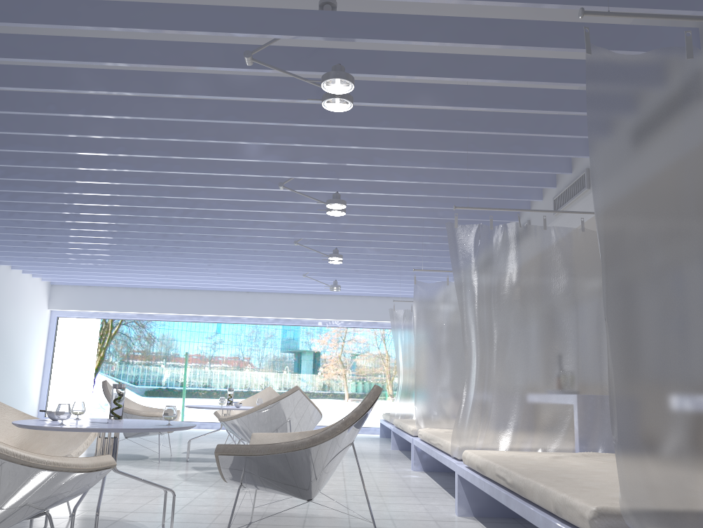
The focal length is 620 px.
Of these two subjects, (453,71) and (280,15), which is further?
(453,71)

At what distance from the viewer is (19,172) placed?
5.48 metres

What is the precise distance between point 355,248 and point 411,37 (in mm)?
4901

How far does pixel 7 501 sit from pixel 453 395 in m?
4.75

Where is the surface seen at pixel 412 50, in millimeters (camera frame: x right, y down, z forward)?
(430, -1499, 4358)

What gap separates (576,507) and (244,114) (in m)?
3.14

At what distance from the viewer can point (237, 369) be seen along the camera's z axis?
42.0ft

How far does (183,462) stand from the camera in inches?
237

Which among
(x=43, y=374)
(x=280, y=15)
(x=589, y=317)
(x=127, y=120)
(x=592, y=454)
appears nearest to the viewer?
(x=280, y=15)

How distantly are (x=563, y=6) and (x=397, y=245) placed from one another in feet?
16.1

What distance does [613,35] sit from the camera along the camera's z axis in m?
3.17

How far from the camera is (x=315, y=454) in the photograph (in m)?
2.79

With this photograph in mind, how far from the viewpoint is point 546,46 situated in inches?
124

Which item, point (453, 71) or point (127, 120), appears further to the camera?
point (127, 120)

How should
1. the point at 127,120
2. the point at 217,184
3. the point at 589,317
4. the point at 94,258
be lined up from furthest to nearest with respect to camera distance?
the point at 94,258 → the point at 217,184 → the point at 127,120 → the point at 589,317

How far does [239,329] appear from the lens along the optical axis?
13.0 meters

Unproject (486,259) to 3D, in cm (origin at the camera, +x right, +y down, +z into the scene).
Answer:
(91, -3, 416)

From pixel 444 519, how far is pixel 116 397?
2.02 metres

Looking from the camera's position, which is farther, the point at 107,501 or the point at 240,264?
the point at 240,264

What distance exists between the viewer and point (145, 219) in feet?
22.5

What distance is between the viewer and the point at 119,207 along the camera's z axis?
6515mm

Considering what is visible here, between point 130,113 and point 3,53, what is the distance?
84cm

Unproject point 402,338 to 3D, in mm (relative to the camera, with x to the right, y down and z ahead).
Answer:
(697, 1006, 8411)
